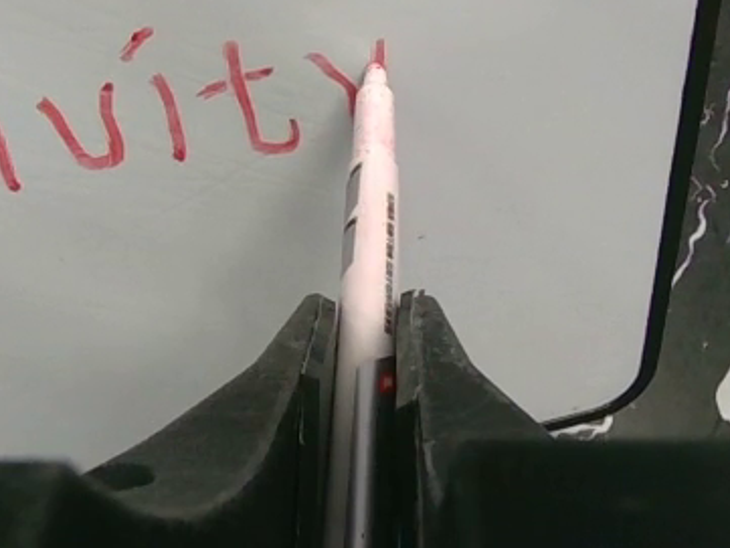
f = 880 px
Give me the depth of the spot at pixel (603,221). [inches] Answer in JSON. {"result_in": 8.7}
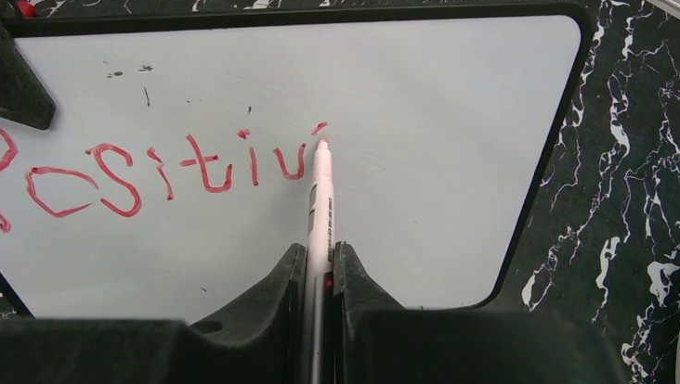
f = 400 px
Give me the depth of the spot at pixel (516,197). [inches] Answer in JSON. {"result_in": 9.2}
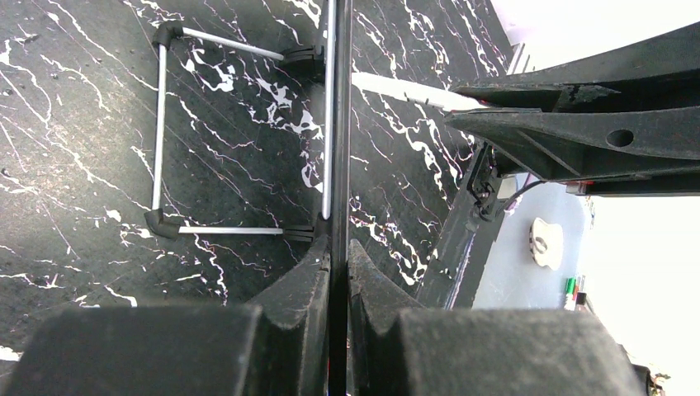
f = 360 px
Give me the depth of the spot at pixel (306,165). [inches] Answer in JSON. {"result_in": 13.3}
